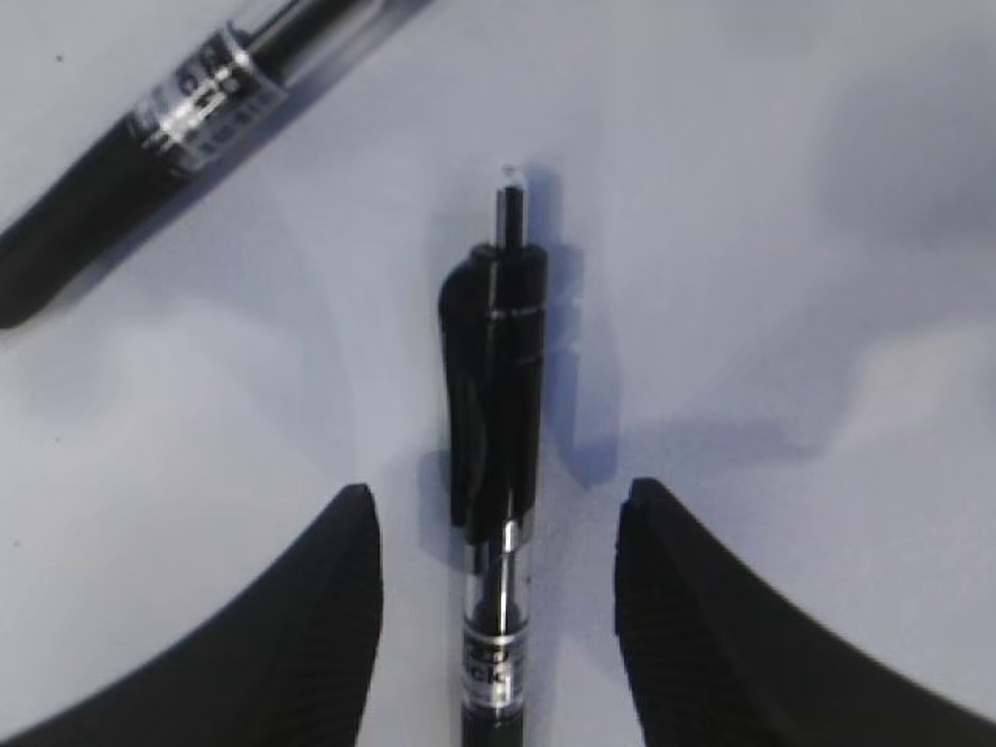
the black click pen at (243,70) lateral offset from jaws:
0.032 m to the left
